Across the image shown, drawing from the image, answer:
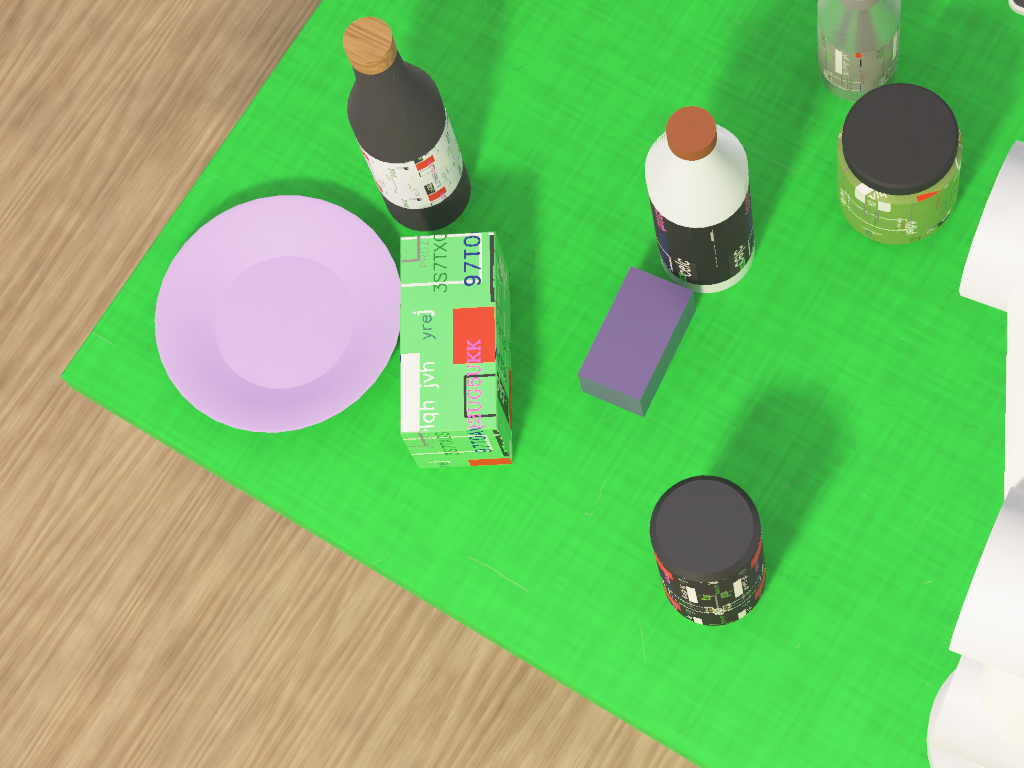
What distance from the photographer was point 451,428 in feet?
5.108

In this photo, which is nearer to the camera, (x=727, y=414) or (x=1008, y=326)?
(x=1008, y=326)

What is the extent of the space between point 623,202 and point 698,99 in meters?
0.090

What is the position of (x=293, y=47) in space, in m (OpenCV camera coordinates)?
(-0.154, -0.237, 1.745)

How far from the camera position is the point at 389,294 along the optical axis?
1.655 m

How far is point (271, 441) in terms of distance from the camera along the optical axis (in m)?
1.653

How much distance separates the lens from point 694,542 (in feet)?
4.819

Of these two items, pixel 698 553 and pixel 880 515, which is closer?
pixel 698 553

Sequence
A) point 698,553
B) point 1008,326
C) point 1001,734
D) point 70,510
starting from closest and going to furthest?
point 1008,326 → point 1001,734 → point 698,553 → point 70,510

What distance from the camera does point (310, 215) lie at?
1682 millimetres

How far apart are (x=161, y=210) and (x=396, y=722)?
580mm

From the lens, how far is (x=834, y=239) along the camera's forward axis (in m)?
1.649

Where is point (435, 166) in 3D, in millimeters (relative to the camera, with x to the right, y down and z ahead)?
(-49, -140, 1602)

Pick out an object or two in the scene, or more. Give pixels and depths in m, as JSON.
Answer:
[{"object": "box", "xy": [455, 350], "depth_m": 1.573}, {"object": "block", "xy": [637, 341], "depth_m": 1.605}]

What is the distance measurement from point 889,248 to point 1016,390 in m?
0.416

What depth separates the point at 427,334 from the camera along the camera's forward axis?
5.181 feet

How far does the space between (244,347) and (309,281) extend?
0.063 metres

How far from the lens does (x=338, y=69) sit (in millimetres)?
1735
